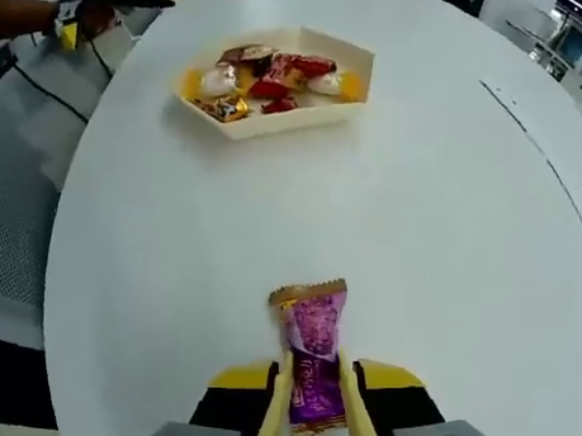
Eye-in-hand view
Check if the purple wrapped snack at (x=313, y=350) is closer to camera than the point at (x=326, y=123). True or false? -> true
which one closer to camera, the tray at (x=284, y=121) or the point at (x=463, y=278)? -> the point at (x=463, y=278)
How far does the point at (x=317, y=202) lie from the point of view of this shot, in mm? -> 186 mm
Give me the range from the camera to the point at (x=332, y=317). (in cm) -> 13.1 cm
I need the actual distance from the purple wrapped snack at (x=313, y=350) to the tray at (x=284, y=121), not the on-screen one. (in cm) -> 16.2 cm
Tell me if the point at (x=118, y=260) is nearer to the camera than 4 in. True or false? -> false
